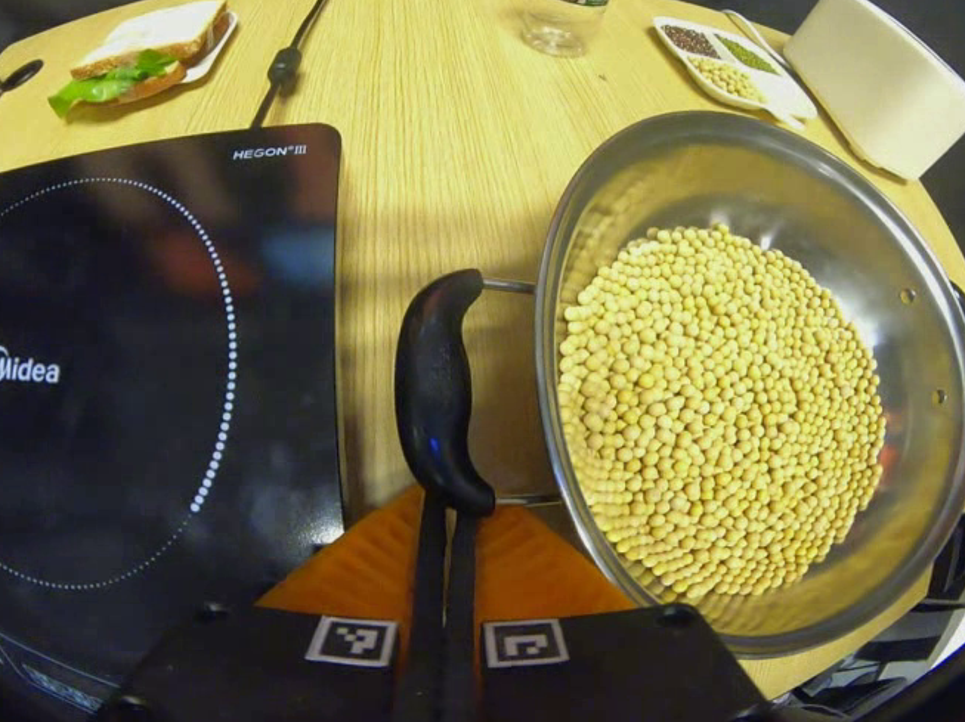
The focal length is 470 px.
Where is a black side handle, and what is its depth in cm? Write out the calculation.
Pixel: (429, 363)
Edges: (397, 397), (470, 392)
Apparent size = √((470 − 397)² + (397 − 392)²) = 73 px
Actual size ≈ 1.9 cm
Depth = focal length × actual size ÷ apparent size = 470 × 1.9 ÷ 73 = 12.2 cm
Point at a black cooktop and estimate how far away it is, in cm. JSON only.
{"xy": [107, 415], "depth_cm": 11.7}
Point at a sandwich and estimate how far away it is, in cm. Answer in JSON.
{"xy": [160, 43], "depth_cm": 22.8}
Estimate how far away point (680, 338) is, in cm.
18.6
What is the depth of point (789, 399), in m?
0.177
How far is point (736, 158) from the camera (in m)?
0.184
